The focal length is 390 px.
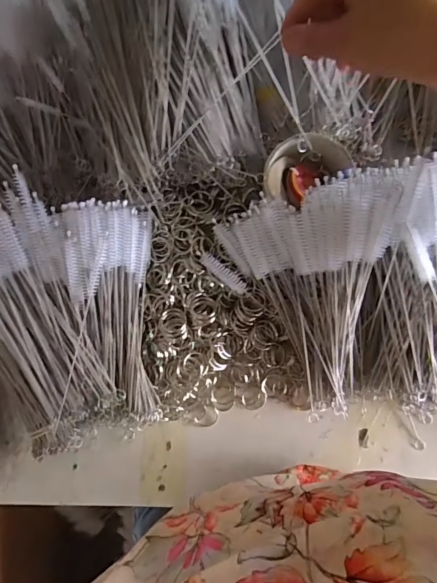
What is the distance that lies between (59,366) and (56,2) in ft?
1.049

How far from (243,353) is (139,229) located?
0.159 meters

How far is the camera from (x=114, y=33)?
33.1 cm

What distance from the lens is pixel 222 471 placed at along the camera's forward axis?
1.297 feet

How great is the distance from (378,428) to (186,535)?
0.743ft

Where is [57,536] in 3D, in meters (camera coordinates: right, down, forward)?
(-0.367, 0.558, 0.881)

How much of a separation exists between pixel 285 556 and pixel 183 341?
20.9cm

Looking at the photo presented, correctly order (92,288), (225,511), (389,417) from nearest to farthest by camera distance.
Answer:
(225,511)
(92,288)
(389,417)

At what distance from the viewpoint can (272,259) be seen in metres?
0.340

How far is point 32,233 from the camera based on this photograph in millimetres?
339

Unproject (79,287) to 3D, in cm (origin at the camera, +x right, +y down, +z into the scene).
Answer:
(-12.5, -0.4, 34.8)

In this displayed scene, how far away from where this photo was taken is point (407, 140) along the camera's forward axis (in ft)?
1.271

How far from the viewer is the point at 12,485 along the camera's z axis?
40.2cm

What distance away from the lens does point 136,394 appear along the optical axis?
1.217ft

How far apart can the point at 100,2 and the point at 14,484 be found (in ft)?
1.519

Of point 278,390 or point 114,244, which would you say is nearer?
point 114,244

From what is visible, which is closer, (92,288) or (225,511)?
(225,511)

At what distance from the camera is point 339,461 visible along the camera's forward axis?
38.5 centimetres

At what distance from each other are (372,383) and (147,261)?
0.806 feet

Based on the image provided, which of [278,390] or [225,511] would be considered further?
[278,390]

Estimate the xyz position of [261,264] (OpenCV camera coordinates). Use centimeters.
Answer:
(3.9, -2.4, 34.4)

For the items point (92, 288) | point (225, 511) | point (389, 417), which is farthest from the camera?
point (389, 417)

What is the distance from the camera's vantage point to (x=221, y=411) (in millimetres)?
396
